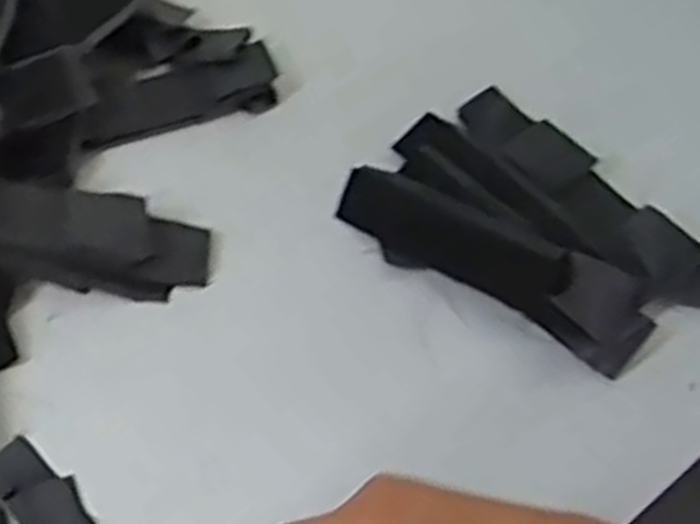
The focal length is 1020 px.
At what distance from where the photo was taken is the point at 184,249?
2.193 ft

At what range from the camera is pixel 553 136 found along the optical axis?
70.9 centimetres

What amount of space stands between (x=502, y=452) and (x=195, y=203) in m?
0.264

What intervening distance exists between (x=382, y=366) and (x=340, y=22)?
0.225 m

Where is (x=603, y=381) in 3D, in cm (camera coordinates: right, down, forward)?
(15.6, 7.4, 63.9)

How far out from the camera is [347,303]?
26.68 inches

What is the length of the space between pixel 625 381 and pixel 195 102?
35.1 cm

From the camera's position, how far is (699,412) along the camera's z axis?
0.636 meters

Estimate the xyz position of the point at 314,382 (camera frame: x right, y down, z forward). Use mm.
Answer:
(-24, 81, 684)

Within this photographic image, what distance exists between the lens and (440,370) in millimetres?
668

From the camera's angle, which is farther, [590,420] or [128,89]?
[128,89]

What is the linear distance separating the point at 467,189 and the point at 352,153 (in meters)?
0.096

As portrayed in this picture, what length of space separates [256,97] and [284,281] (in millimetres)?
142

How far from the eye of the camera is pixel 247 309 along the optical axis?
0.681 meters

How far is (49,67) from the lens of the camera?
0.693m

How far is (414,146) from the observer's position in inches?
27.58

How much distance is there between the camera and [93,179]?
2.292 ft

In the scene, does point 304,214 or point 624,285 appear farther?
point 304,214

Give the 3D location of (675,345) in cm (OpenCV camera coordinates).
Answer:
(19.9, 5.1, 64.0)

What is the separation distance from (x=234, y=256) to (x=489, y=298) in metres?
0.172
